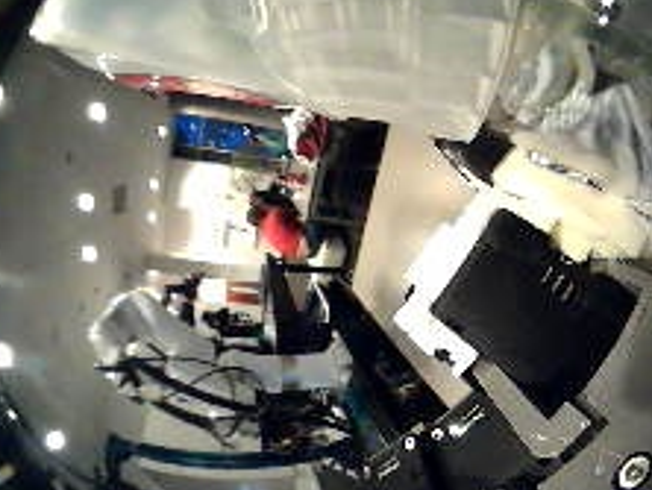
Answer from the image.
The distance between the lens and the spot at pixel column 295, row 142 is 148.2 cm.
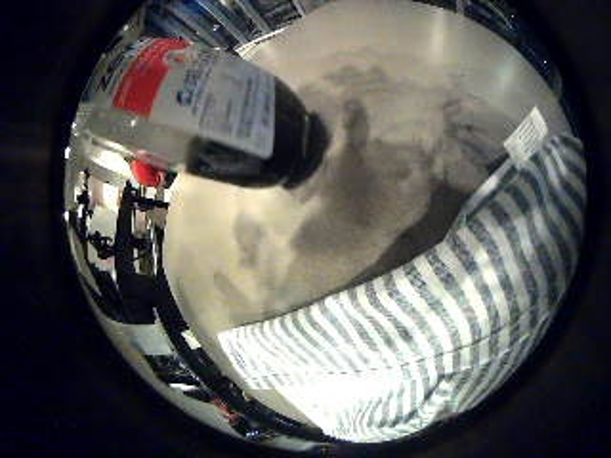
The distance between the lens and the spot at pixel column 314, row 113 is 11.2 cm.
